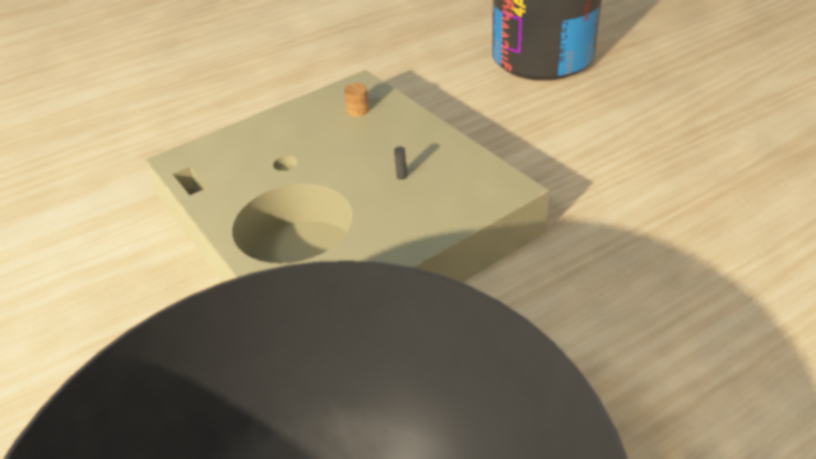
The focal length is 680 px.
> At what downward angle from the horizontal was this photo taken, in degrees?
42
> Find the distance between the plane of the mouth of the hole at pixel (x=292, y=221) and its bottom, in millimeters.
19
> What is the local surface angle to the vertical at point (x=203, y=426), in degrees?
27
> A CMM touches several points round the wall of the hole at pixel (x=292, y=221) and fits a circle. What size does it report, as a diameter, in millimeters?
43
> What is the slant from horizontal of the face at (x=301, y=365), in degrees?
68
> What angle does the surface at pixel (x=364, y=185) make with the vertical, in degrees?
90
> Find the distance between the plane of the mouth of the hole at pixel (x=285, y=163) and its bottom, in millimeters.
4
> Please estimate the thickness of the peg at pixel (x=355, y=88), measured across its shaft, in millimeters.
10
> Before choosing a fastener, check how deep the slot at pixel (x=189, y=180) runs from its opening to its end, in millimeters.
10
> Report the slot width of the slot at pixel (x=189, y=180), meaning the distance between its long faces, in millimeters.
7
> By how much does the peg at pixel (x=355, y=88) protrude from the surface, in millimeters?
11
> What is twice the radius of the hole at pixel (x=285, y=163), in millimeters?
10
